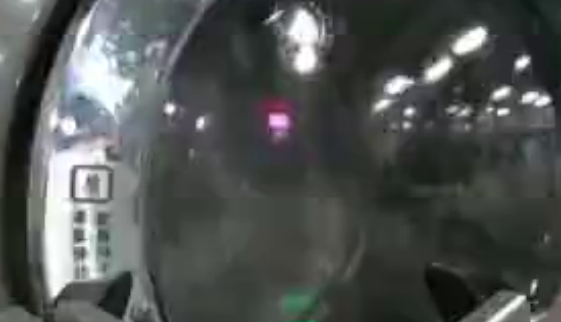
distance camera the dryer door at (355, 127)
Around 569mm.

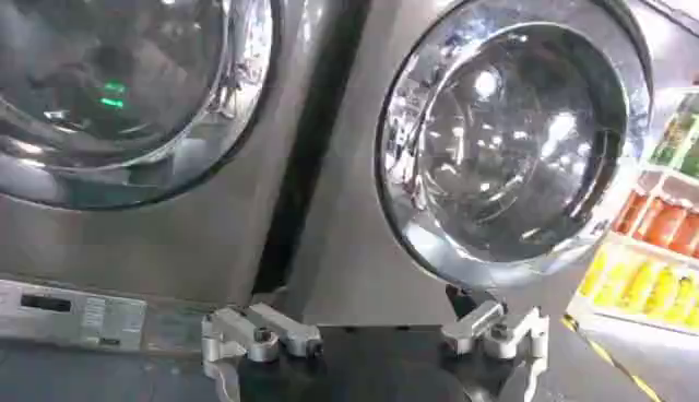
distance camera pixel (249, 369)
Around 127mm.

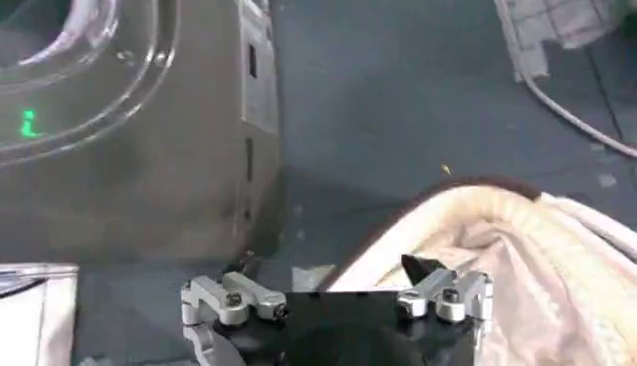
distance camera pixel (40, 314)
Around 852mm.

